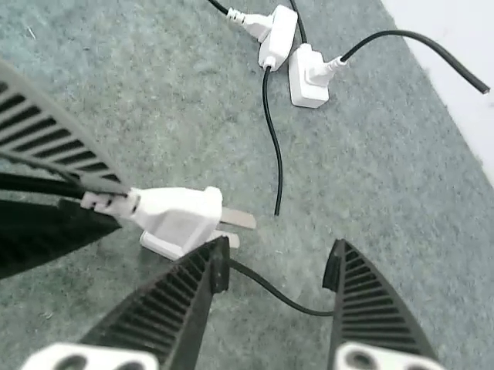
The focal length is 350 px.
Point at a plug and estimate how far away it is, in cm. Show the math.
Location: (311, 75)
Opposite edges: (296, 104), (321, 54)
Size in the image = √((321 − 296)² + (104 − 54)²) = 56 px
Real size ≈ 5.3 cm
Depth = focal length × real size ÷ size in the image = 350 × 5.3 ÷ 56 = 33.1 cm
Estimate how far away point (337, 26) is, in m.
0.373
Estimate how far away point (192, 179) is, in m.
0.261
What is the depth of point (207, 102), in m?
0.283
